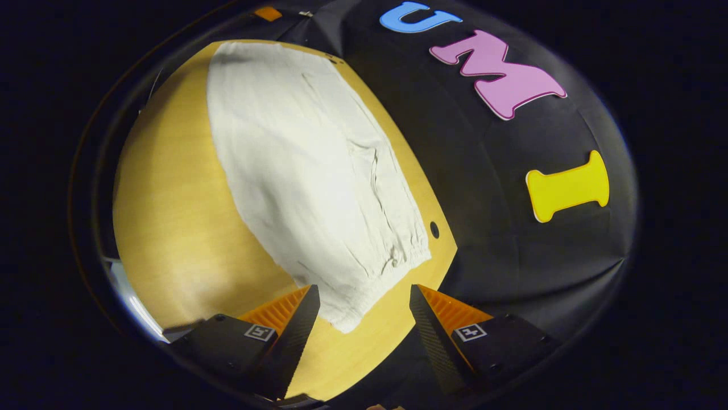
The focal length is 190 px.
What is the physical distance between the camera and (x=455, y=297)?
21.76 inches

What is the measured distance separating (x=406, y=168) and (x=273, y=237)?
0.435 meters

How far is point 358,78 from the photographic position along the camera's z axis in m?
0.600

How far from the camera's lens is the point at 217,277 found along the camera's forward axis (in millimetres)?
136

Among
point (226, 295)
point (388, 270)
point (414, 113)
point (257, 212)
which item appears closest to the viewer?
point (226, 295)

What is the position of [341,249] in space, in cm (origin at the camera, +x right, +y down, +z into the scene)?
(-3.3, 6.3, 24.9)

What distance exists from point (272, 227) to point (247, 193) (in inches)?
2.29

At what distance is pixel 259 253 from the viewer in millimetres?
186

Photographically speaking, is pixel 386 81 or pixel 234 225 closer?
pixel 234 225

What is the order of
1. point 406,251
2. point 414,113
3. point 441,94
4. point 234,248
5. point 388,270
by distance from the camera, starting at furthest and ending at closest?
point 414,113, point 441,94, point 406,251, point 388,270, point 234,248

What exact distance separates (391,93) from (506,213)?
0.602 m

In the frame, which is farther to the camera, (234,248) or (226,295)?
(234,248)

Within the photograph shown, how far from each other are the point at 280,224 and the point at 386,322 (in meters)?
0.246

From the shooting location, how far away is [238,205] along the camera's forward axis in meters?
0.183

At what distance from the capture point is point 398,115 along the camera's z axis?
571 millimetres

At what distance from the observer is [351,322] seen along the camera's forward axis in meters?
0.216

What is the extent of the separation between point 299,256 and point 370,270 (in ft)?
0.381

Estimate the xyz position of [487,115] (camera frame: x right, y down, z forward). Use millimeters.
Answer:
(336, -293, 355)

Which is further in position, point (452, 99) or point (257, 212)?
point (452, 99)

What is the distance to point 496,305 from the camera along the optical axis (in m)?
0.395

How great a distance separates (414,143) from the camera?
579mm

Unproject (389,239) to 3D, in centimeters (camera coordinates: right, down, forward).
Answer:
(4.6, 6.2, 33.2)

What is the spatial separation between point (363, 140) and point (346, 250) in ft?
0.836
